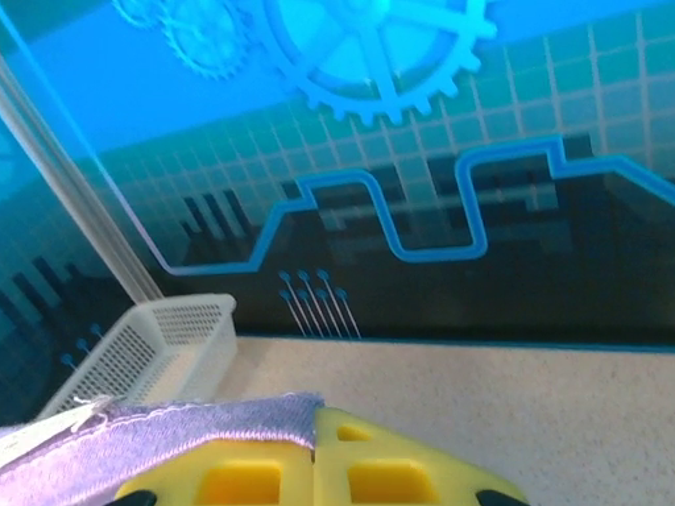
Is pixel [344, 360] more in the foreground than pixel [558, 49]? nope
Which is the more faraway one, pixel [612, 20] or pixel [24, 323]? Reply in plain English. Looking at pixel [612, 20] and pixel [24, 323], the one further back is pixel [24, 323].
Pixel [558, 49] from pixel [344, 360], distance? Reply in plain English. A straight line from pixel [558, 49] to pixel [344, 360] would be 0.523 metres long.
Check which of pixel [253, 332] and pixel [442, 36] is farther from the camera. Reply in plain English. Seen from the camera, of pixel [253, 332] and pixel [442, 36] the further one is pixel [253, 332].
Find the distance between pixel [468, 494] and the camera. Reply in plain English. The scene depth at pixel [468, 494] is 0.063 metres.
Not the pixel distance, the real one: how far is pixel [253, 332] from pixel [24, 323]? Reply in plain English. Pixel [253, 332] and pixel [24, 323] sit about 0.391 metres from each other.
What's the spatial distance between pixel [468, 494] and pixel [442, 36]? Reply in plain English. Measured point to point, pixel [468, 494] and pixel [442, 36] are 0.536 metres apart.
